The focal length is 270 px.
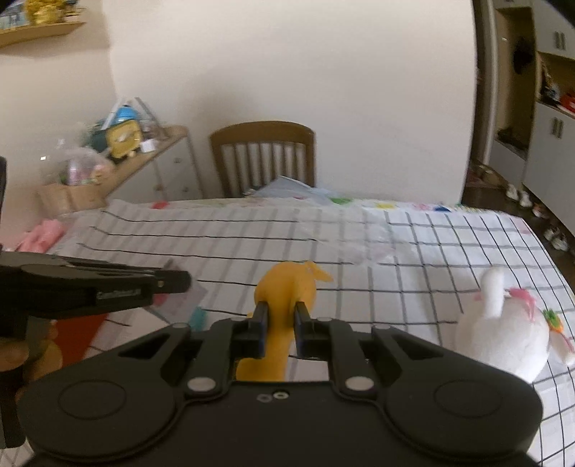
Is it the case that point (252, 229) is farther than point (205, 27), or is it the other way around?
point (205, 27)

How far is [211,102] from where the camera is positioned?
0.997 metres

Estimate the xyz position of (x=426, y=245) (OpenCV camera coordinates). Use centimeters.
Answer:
(21.1, 0.1, 35.6)

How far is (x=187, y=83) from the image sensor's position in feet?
3.108

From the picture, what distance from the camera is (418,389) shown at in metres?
0.051

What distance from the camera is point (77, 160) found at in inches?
24.32

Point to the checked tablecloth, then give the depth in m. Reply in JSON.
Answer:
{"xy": [413, 251], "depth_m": 0.349}

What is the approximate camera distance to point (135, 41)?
80.6 cm

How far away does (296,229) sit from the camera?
0.419 meters

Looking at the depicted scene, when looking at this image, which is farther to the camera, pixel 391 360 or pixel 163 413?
pixel 391 360

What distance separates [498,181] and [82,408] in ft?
9.705

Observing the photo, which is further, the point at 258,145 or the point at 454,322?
the point at 258,145

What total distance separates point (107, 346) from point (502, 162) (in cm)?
307.9

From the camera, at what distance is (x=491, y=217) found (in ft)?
1.263

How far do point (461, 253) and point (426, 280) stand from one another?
0.089m

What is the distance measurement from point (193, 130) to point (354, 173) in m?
0.747

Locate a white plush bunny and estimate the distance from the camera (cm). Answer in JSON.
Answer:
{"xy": [503, 334], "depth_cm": 15.0}

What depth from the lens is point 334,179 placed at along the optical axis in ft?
3.792

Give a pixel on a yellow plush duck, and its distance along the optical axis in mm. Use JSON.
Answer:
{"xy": [287, 287], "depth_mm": 143}

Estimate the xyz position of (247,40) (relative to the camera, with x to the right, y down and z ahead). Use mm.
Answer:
(-138, -806, 821)

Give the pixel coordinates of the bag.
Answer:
(187, 301)
